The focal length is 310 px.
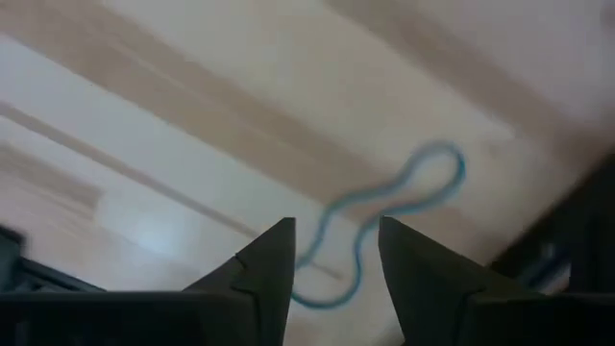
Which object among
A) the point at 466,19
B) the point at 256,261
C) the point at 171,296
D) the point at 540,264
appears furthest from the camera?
the point at 540,264

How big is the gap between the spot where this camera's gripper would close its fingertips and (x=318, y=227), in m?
0.089

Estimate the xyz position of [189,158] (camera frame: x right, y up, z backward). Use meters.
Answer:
(-0.068, 0.010, -0.179)

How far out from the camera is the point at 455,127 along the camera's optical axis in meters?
0.166

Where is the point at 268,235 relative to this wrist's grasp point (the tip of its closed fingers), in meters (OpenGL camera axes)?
(-0.022, 0.002, 0.022)

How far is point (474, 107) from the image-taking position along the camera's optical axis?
160mm

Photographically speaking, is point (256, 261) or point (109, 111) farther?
point (109, 111)

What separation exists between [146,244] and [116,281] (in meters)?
0.046

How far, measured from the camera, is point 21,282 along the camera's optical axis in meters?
0.219

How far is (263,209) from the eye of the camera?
193 millimetres

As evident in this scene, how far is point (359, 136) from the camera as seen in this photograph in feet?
0.558

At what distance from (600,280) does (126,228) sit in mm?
278

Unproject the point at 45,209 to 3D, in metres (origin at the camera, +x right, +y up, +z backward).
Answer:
(-0.169, -0.021, -0.199)

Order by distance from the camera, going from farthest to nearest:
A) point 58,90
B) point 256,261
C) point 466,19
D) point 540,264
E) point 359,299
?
point 359,299, point 540,264, point 58,90, point 466,19, point 256,261

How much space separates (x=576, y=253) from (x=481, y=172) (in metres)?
0.072

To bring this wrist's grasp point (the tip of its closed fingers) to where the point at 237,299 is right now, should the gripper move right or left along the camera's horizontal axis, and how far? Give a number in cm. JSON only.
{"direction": "left", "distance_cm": 2.1}

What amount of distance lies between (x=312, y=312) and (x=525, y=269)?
14.4cm

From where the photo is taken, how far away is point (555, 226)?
0.608ft

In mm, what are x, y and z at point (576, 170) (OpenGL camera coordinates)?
(150, 3, -174)

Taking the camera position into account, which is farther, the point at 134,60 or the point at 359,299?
the point at 359,299

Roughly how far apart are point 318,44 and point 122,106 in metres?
0.109

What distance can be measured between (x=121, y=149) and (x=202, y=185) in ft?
0.162

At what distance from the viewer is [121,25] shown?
0.149 m

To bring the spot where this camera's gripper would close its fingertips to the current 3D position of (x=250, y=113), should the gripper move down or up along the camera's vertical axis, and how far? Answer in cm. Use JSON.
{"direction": "up", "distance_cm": 5.2}

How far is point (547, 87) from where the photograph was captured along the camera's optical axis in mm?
155

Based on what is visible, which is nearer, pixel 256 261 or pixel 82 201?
pixel 256 261

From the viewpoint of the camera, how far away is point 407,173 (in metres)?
0.178
